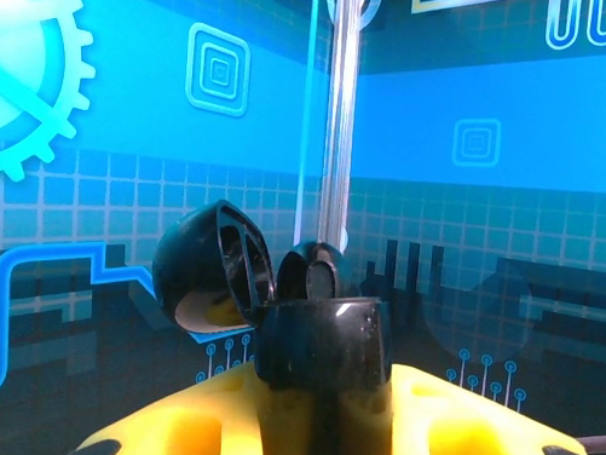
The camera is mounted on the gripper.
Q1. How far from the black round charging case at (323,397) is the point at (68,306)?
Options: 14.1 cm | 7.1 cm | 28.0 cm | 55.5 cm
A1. 55.5 cm

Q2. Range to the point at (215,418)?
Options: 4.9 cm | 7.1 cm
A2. 7.1 cm

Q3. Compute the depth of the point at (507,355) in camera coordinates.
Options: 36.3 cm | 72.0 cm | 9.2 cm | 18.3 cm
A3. 72.0 cm

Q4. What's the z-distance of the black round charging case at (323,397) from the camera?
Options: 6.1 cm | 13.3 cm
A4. 6.1 cm

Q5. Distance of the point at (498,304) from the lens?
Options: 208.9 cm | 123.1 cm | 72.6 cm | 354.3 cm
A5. 72.6 cm

